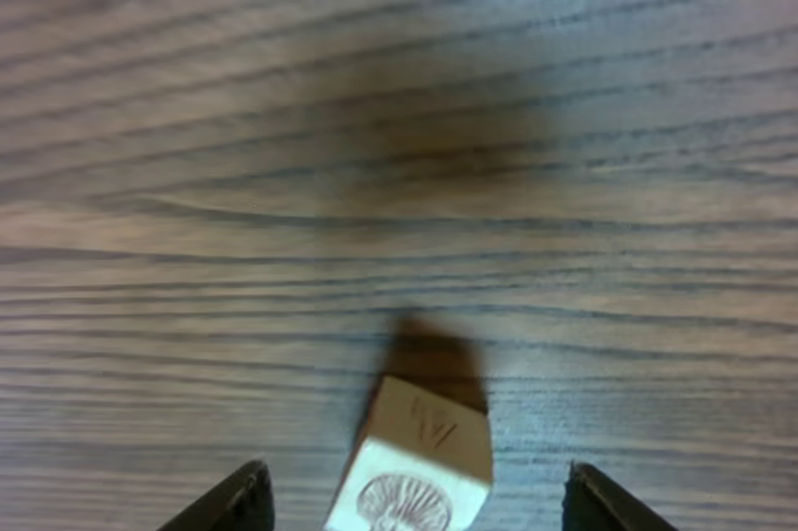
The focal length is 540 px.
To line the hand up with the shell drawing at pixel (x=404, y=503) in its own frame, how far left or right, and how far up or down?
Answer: left 0.002 metres, down 0.021 metres
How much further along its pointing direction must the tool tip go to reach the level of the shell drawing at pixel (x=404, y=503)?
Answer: 0.017 metres
